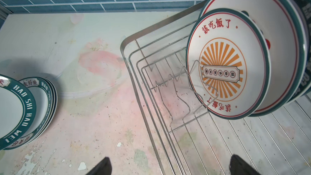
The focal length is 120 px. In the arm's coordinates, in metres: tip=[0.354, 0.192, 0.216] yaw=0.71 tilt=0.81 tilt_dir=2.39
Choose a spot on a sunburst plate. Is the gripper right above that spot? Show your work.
Sunburst plate: pixel (226, 64)
Where the gripper would land: (178, 146)
Error right in the image ≈ 0.093 m
Error up in the image ≈ 0.130 m
Image right, in the arm's axes = (cos(yaw), sin(yaw)) = (cos(0.71), sin(0.71)) = (0.758, 0.652)
Image up, in the arm's axes = (-sin(yaw), cos(yaw)) = (-0.652, 0.758)
Move = error right · image right + error up · image up = 0.093 · (0.758, 0.652) + 0.130 · (-0.652, 0.758) = (-0.014, 0.159) m
Goal = tip + move = (0.354, 0.192) + (-0.014, 0.159) = (0.340, 0.351) m
Length of the move = √((-0.014)² + 0.159²) = 0.160 m
Lined up (within 0.02 m)? 0.160 ≥ 0.02, so no
